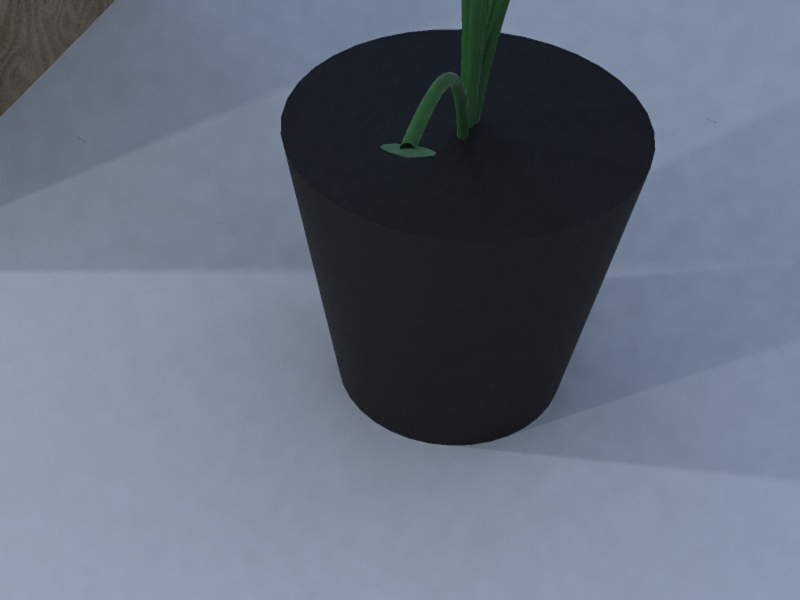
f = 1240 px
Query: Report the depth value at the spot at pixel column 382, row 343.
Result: 41.8 cm.
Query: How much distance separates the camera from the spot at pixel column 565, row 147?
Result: 40.4 cm.
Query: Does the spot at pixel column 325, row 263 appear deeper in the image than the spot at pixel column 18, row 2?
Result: No.
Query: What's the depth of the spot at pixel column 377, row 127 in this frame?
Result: 40.9 cm.
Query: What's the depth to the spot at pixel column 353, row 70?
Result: 43.5 cm.
